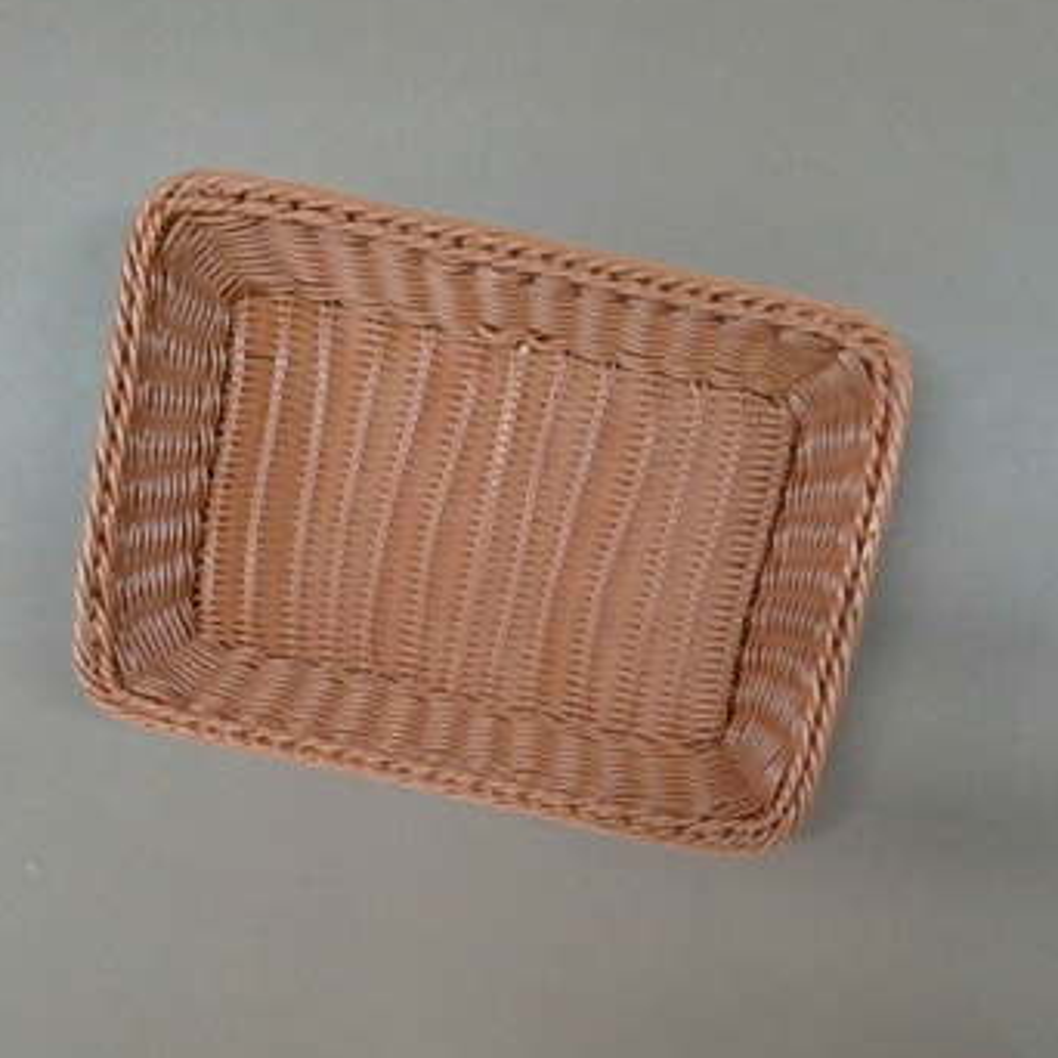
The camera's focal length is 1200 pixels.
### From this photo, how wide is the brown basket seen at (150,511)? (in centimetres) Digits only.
24.5

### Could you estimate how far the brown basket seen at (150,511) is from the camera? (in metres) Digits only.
0.559

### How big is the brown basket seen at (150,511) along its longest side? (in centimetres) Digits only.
34.7

